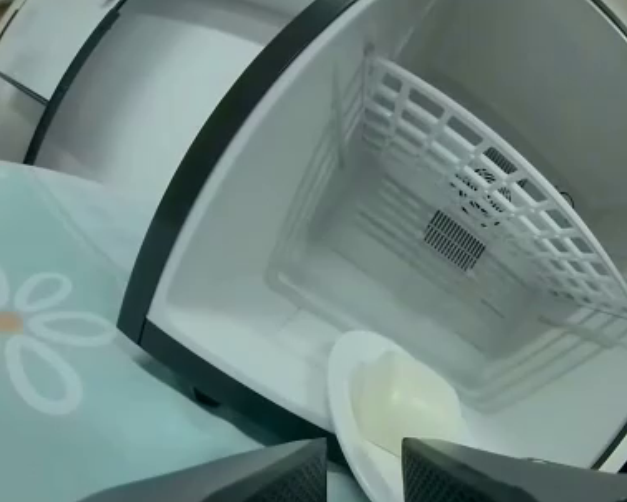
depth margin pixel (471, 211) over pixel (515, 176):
14.4 cm
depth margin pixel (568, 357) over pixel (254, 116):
5.1 cm
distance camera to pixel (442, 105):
15.3 cm
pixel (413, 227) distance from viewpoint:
31.8 cm
